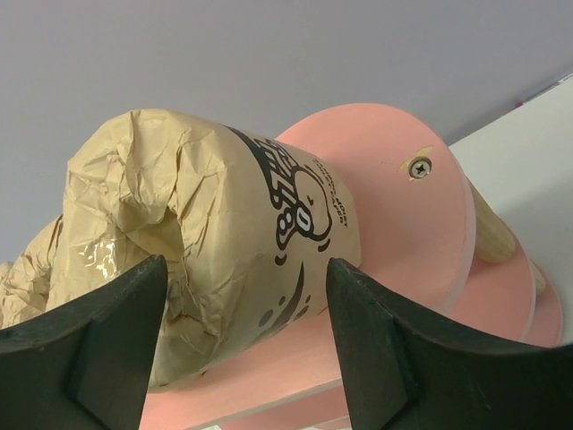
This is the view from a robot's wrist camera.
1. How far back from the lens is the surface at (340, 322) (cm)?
13 centimetres, roughly.
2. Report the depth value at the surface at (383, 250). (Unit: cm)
It's roughly 22 centimetres from the lens.
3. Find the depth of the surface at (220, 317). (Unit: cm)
I'd say 13 centimetres.
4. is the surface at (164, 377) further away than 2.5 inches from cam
Yep
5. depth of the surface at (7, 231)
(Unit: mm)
It's roughly 580 millimetres from the lens.
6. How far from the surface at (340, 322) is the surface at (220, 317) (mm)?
Around 39 millimetres.
